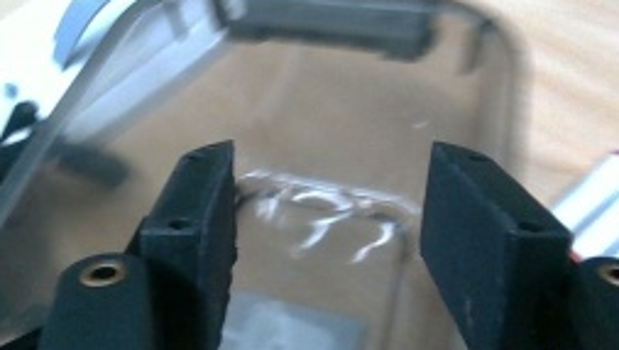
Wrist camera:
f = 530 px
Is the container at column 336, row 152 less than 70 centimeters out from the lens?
Yes

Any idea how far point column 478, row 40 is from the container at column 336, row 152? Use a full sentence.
The direct distance between point column 478, row 40 and the container at column 336, row 152 works out to 14.3 centimeters.

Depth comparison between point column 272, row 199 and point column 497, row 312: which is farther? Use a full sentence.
Comparing how far point column 272, row 199 and point column 497, row 312 are from the camera, the farther is point column 272, row 199.

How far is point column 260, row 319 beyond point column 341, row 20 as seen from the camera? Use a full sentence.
The range offset of point column 260, row 319 beyond point column 341, row 20 is 5.7 centimeters.

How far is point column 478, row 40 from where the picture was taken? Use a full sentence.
Point column 478, row 40 lies at roughly 19.7 centimeters from the camera.

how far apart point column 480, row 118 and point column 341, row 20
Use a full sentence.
The straight-line distance between point column 480, row 118 and point column 341, row 20 is 7.4 centimeters.

